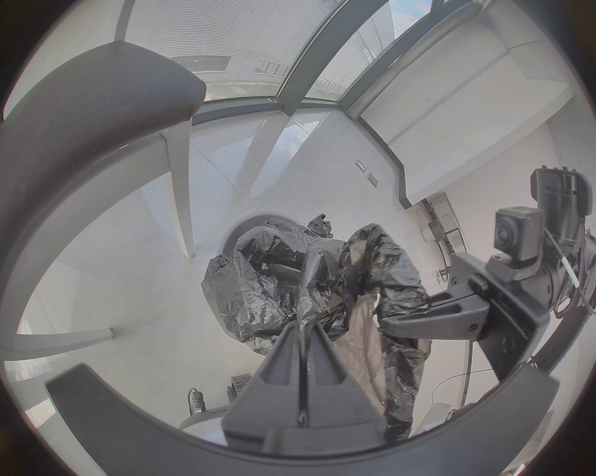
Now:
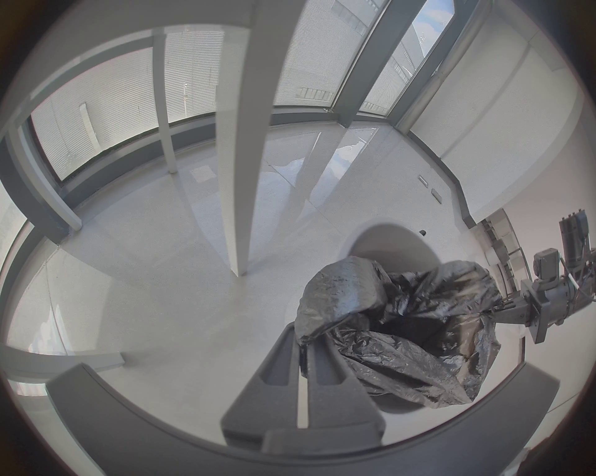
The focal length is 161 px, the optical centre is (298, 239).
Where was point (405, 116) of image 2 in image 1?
[356, 103]
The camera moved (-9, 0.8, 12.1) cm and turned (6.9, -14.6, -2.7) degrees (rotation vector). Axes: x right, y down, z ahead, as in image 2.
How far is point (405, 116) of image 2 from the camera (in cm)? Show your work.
In image 1: (356, 103)
Lens distortion: too large to triangulate
Depth by eye ≈ 168.3 cm
